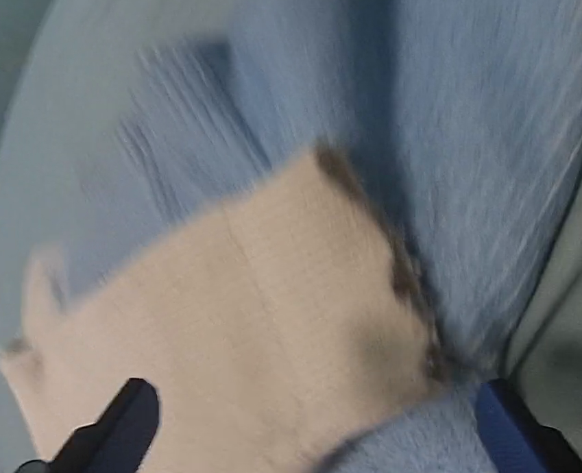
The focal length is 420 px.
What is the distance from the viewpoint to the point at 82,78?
0.31 meters

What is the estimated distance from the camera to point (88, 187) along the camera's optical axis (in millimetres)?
279

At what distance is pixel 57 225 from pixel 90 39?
16.4 cm

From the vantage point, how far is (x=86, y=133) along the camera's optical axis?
29.1 centimetres

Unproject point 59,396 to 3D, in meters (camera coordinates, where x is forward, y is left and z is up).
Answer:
(0.281, 0.186, -0.122)

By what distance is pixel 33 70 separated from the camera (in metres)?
0.43

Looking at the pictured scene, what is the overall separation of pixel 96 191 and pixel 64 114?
0.398ft

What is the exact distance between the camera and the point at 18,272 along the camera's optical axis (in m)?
0.39

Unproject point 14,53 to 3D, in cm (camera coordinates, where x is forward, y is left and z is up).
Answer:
(132.0, 112.3, 76.2)

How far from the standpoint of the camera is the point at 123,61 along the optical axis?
0.866 feet

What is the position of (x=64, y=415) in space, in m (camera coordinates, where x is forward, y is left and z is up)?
(0.274, 0.180, -0.136)

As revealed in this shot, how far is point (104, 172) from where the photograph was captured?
10.40 inches

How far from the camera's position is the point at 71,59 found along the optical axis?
1.105 feet

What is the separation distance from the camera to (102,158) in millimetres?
267
